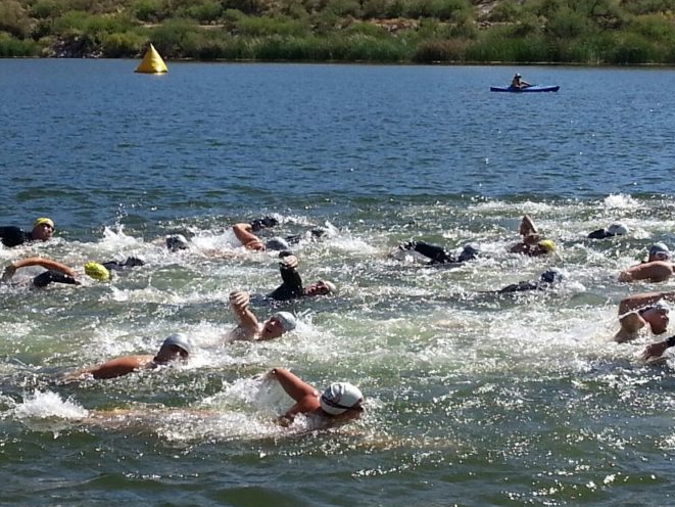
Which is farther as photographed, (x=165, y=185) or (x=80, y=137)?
(x=80, y=137)

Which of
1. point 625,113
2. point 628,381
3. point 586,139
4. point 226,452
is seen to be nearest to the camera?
point 226,452

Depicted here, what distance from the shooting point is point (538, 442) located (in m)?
11.8

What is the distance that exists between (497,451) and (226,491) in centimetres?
286

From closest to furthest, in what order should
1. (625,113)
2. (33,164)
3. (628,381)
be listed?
(628,381)
(33,164)
(625,113)

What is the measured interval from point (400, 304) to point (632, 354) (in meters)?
3.97

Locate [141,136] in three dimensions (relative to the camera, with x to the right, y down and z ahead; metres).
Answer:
(-6.99, -4.17, 40.68)

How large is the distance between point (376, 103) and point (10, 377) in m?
41.3

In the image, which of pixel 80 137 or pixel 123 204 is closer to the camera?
pixel 123 204

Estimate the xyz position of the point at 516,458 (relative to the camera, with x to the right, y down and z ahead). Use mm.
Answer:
(1777, 2036, 11404)

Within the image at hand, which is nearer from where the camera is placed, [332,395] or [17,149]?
[332,395]

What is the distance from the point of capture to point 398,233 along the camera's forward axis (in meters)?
23.6

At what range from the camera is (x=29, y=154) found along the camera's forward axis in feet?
115

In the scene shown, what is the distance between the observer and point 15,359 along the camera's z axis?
14.4 meters

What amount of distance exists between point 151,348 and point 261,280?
4.42 metres

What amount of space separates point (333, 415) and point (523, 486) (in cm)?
219

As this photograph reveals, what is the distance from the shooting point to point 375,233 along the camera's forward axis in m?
23.6

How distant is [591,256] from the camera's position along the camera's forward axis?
68.7 feet

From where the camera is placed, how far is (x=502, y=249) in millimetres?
21304

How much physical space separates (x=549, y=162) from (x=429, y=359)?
2118 centimetres

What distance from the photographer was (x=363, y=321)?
16.4 metres

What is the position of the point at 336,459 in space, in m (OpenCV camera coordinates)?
(-0.01, 2.03, 11.27)

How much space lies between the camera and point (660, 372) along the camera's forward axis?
45.7 ft
